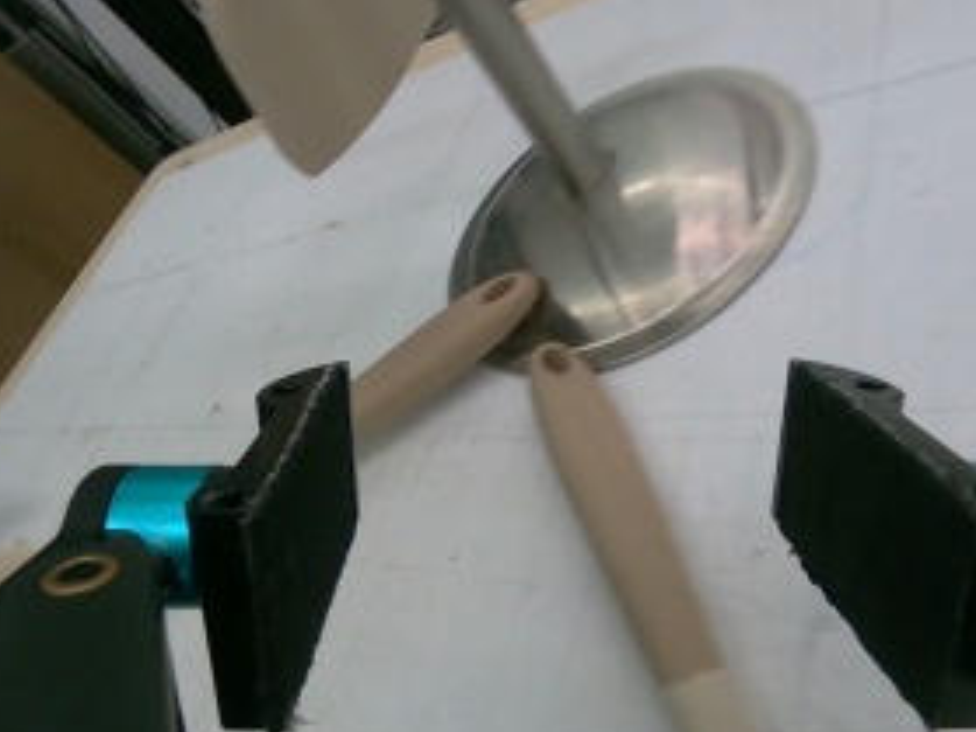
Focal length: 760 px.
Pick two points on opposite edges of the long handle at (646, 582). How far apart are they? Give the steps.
Real size ~ 1.6 cm
Edges: (621, 594), (682, 567)
Apparent size = sqrt((682 - 621)**2 + (594 - 567)**2) = 67 px
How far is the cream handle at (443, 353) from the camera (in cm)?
27.1
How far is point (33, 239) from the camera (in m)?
1.812
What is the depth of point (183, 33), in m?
1.355
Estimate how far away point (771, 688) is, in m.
0.167
